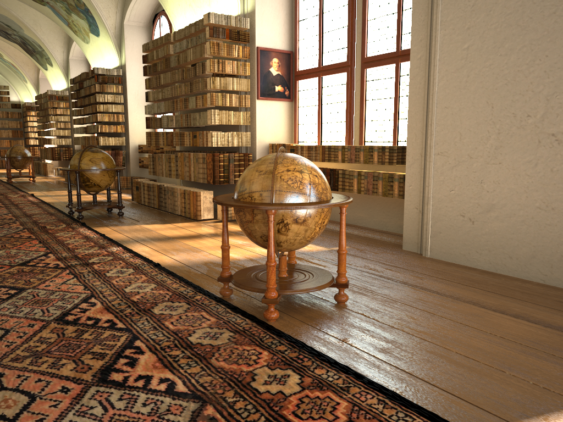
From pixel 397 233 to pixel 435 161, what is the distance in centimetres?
211

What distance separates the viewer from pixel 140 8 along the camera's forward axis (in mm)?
15190

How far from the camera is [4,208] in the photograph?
10990 millimetres

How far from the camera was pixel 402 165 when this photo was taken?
25.8 ft

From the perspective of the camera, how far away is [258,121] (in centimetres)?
969

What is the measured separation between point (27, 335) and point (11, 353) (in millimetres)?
312

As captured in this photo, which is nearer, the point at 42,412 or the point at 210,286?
the point at 42,412

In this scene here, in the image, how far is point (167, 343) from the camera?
3556 millimetres

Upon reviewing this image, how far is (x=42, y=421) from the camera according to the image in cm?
256

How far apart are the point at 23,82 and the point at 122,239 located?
88.9 feet

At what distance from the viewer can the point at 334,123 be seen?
29.9ft

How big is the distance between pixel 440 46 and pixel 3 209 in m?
9.66

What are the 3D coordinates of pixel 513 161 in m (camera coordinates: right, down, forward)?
(2.53, -0.65, 5.32)

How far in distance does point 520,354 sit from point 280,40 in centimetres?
796

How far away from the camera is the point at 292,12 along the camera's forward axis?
32.2 ft

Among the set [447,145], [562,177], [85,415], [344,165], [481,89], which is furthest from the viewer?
[344,165]

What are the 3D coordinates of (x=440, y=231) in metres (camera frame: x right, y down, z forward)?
(2.01, 0.13, 6.19)

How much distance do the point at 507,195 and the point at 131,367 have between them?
4.33 meters

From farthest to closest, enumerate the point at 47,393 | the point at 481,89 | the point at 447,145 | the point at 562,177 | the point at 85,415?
the point at 447,145, the point at 481,89, the point at 562,177, the point at 47,393, the point at 85,415

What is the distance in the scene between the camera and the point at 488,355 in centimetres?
343

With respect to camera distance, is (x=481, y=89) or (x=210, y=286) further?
(x=481, y=89)

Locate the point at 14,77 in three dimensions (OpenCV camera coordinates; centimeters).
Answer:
(-1606, -864, 2932)
